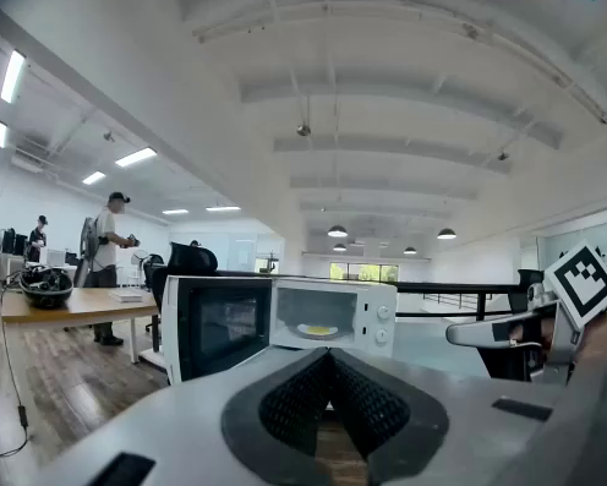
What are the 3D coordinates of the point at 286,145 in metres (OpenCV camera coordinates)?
(-0.379, -2.061, 3.701)

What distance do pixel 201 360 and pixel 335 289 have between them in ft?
1.422

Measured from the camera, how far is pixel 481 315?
39.51 inches

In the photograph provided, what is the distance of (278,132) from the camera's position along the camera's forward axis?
3.356m

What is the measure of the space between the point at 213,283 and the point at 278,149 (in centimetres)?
394.6

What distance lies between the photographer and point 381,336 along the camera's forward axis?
49.5 centimetres

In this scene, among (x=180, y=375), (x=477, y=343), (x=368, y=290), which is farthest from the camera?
(x=368, y=290)

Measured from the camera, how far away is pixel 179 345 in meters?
0.295

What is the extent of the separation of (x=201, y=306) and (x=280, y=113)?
11.274 ft

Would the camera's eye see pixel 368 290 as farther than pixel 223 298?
Yes

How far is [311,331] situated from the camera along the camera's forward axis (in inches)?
26.06

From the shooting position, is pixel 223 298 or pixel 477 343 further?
pixel 223 298

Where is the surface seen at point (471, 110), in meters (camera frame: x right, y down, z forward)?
(2.584, -2.224, 1.905)

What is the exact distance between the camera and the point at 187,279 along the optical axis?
332 millimetres

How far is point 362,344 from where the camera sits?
54.0 centimetres

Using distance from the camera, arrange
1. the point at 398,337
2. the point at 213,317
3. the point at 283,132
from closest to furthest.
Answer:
1. the point at 213,317
2. the point at 398,337
3. the point at 283,132

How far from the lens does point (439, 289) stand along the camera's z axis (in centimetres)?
111.9

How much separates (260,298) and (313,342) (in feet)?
0.787

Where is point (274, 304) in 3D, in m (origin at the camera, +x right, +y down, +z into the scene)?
(-0.105, 0.215, 0.632)

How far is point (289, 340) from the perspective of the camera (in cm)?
60.5

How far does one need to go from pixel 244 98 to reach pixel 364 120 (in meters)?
2.041

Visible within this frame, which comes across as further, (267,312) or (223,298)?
(267,312)

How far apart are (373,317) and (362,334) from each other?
80 mm
